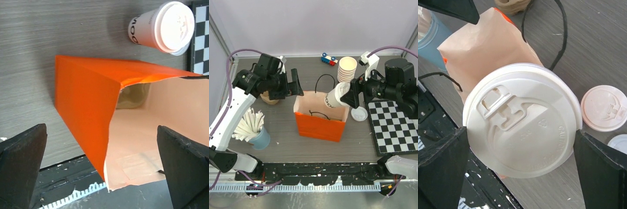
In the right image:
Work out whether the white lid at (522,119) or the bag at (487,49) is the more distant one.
The bag
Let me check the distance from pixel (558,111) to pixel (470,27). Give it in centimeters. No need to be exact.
22 cm
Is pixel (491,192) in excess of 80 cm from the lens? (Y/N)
N
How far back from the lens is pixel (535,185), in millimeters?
485 mm
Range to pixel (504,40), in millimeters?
288 mm
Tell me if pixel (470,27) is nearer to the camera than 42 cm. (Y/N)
Y
